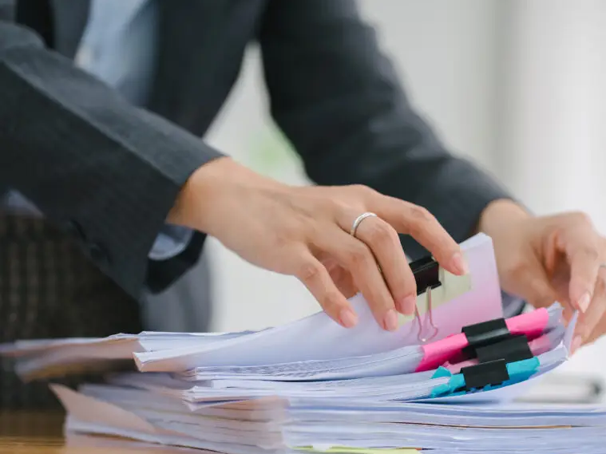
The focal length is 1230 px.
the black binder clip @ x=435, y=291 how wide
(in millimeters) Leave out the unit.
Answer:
33
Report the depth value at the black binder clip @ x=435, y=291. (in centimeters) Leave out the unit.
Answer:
76
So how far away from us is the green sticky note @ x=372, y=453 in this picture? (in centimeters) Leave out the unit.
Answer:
66
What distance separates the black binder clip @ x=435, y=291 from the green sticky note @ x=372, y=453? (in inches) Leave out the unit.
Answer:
5
